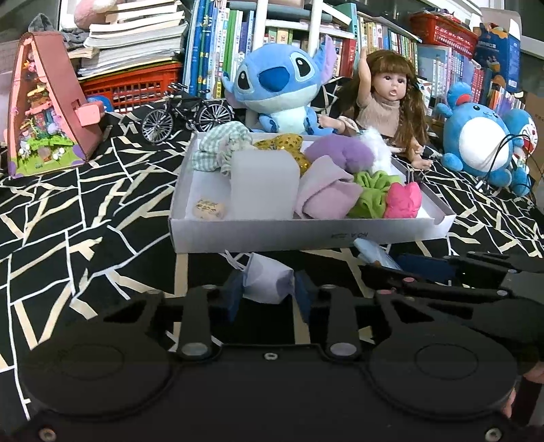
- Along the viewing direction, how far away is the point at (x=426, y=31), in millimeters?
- 489mm
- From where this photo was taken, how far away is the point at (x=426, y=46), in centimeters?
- 51.3cm
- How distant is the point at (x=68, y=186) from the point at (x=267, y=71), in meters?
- 0.336m
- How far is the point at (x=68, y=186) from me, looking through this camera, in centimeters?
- 26.5cm
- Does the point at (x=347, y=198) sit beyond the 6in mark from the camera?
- yes
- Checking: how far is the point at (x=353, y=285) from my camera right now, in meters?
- 0.197m
